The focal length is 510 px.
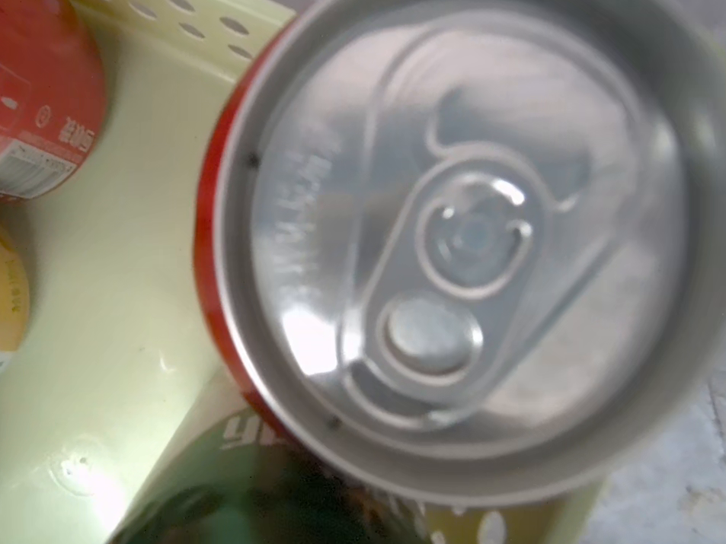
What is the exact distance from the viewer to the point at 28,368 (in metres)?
0.157

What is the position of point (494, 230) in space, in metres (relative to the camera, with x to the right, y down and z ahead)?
(0.013, -0.004, 0.057)

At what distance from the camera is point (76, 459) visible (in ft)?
0.527

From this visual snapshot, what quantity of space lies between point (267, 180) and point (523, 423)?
3.8cm

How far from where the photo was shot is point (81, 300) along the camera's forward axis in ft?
0.519

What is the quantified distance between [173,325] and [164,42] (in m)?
0.083

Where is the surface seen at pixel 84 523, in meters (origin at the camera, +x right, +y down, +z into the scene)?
(-0.099, 0.083, 0.162)

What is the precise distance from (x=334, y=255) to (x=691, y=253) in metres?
0.036

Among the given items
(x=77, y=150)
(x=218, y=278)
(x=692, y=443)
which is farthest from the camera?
(x=692, y=443)

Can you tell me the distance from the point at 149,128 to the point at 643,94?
141 mm

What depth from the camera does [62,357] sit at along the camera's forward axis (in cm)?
15.8

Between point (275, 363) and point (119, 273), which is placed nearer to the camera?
point (275, 363)

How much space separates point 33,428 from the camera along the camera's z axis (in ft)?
0.519

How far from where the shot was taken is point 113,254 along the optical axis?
0.521 feet

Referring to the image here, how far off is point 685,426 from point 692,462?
12 millimetres

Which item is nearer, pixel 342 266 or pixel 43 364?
pixel 342 266

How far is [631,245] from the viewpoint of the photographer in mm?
59

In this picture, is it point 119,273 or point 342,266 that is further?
point 119,273

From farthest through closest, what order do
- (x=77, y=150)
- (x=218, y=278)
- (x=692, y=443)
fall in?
(x=692, y=443) > (x=77, y=150) > (x=218, y=278)

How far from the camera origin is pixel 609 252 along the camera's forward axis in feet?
0.193

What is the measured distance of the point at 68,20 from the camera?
0.127 m

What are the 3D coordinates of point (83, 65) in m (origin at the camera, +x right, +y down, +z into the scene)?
(-0.078, -0.054, 0.133)

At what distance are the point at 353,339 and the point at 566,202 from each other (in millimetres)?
25
